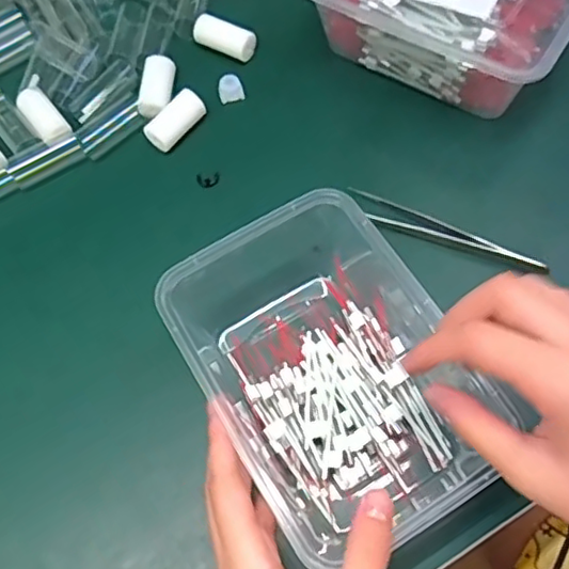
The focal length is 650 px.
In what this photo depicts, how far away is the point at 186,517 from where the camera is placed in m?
0.343

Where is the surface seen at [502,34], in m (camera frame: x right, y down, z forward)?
(0.135, -0.155, 0.405)

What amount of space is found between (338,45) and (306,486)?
304 millimetres

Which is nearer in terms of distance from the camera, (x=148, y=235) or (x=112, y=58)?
(x=148, y=235)

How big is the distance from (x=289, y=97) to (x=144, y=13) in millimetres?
130

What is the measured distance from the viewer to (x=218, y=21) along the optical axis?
1.540 feet

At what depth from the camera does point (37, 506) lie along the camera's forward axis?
0.358 m

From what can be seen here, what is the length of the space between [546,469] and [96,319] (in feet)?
0.904

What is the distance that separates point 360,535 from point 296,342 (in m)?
0.130

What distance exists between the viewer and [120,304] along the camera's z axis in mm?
410

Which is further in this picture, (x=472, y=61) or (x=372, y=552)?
(x=472, y=61)

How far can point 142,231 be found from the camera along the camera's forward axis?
0.428m

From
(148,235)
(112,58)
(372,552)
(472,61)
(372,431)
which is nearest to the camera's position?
(372,552)

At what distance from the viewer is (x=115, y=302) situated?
0.411 metres

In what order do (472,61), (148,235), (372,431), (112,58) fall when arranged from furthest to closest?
(112,58), (148,235), (472,61), (372,431)

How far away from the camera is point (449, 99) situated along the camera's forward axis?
44.4 cm

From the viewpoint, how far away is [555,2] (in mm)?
413

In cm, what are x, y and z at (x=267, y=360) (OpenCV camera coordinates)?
(-1.0, 4.3, 36.9)

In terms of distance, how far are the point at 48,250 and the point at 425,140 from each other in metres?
0.260

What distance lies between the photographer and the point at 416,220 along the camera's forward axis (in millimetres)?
403

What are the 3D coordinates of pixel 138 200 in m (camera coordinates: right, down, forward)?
(-0.096, -0.055, 0.436)

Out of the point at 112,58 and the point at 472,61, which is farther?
the point at 112,58

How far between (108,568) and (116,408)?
8.8 centimetres
